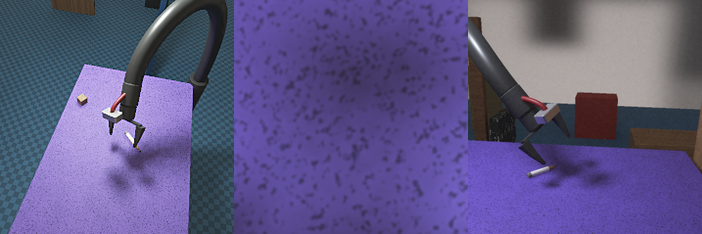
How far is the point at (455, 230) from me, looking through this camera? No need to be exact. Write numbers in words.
One hundred ninety-five millimetres.
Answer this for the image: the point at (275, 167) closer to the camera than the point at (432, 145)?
No.
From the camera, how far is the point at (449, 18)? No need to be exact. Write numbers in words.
Two hundred twenty-one millimetres.
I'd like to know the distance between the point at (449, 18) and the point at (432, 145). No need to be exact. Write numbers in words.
Fifty-one millimetres.
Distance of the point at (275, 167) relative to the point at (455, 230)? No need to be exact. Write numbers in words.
Eighty-three millimetres.
